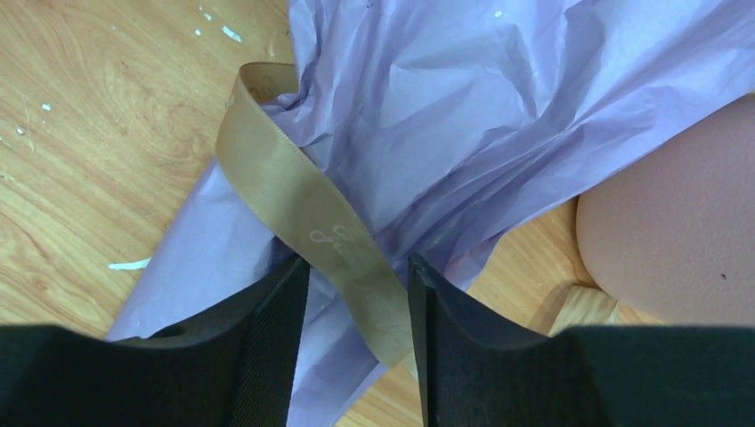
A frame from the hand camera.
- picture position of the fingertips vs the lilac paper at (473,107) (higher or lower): lower
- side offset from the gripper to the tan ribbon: 21 millimetres left
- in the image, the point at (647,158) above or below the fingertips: above
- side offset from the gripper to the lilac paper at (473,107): 41 millimetres right
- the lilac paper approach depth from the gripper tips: 36 millimetres
